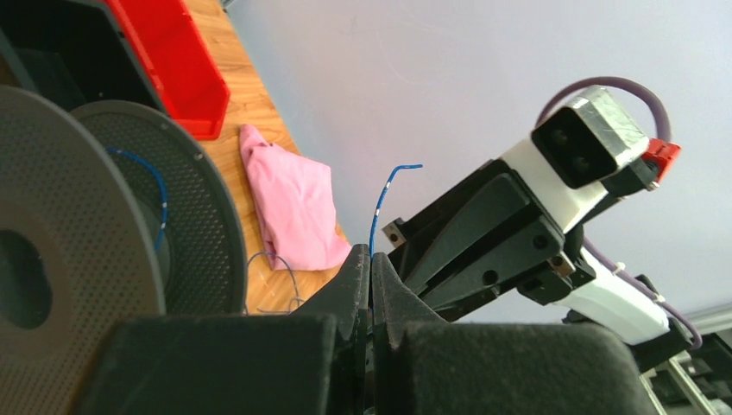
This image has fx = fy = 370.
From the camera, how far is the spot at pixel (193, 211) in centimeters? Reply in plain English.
Approximately 22.9 centimeters.
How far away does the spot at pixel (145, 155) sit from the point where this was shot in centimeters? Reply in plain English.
I'd say 23.4 centimeters.
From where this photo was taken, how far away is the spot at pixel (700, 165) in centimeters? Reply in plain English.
Depth: 66.5 centimeters.
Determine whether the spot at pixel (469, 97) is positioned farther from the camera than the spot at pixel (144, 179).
yes
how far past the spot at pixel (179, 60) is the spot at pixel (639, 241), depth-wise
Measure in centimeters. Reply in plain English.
About 24.1 centimeters further away.
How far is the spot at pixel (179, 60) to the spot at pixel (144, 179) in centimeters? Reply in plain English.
That's roughly 31.8 centimeters.
